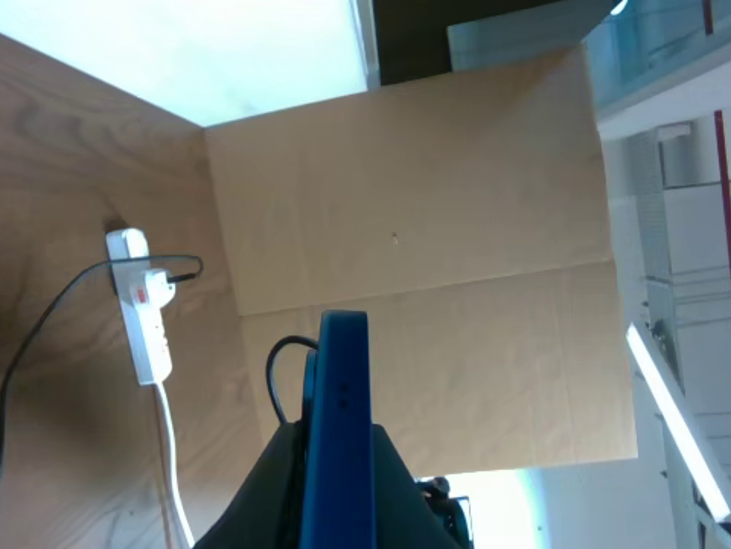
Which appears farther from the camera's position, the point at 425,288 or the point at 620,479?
the point at 620,479

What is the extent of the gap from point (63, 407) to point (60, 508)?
96mm

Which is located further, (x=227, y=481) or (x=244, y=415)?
(x=244, y=415)

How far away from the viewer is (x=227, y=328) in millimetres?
986

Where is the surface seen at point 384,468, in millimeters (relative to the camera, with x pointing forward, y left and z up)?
(73, -3, -29)

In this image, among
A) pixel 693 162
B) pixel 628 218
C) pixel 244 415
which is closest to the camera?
pixel 244 415

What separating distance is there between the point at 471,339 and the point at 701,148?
8.730ft

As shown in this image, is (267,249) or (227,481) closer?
(227,481)

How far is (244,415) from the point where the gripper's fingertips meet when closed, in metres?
0.98

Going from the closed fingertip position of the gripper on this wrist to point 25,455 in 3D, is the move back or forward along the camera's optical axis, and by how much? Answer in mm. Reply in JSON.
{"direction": "forward", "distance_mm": 336}

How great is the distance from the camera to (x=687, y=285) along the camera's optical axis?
309.7 centimetres

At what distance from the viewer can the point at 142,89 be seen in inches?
28.92

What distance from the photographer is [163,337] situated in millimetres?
673

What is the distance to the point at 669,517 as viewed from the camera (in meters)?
3.69

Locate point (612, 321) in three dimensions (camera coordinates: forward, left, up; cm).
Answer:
(99.3, -48.1, -9.1)

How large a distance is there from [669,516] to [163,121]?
4318 millimetres

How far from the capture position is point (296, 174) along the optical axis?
3.293 ft

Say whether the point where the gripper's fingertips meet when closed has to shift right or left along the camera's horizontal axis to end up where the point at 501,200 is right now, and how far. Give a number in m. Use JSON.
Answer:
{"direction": "right", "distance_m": 0.268}

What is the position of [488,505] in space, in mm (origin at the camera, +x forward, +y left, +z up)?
(3779, -919, -1743)

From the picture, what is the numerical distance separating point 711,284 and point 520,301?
272.8cm

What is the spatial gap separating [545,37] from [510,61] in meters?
0.17

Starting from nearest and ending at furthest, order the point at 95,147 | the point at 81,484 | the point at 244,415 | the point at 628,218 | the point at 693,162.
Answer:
1. the point at 81,484
2. the point at 95,147
3. the point at 244,415
4. the point at 693,162
5. the point at 628,218

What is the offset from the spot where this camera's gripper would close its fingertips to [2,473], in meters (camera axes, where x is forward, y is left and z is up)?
(0.308, 0.306, -0.138)

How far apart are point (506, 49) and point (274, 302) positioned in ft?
2.33

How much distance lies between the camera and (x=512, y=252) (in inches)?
38.84

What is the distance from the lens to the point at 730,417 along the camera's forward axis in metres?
3.17

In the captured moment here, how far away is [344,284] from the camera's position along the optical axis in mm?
1026
